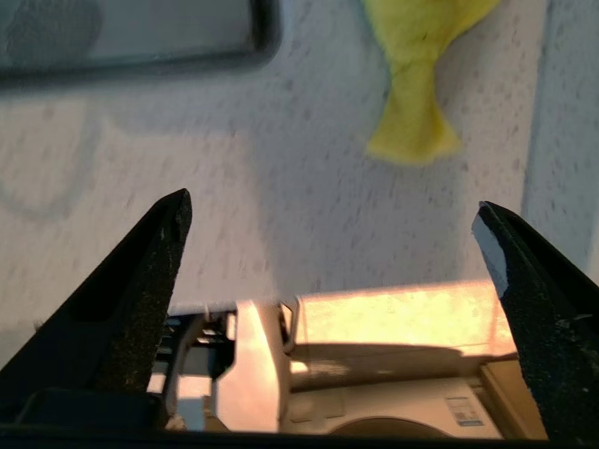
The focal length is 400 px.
Q: Depth estimate for the yellow sponge at (413, 93), please.
A: 15.3 cm
Q: Along the viewing direction, how far away is the spot at (148, 198)?
A: 17.2 cm
Q: Which is farther away in this picture, the spot at (37, 251) or the spot at (581, 350)?
A: The spot at (37, 251)
Q: Length of the straight line joining the spot at (551, 307) and the yellow sponge at (413, 93)?
A: 9.6 cm
Q: When you look at this picture and think about how far things are from the camera, which would you say is nearer, the spot at (42, 204) or the spot at (551, 307)?
A: The spot at (551, 307)
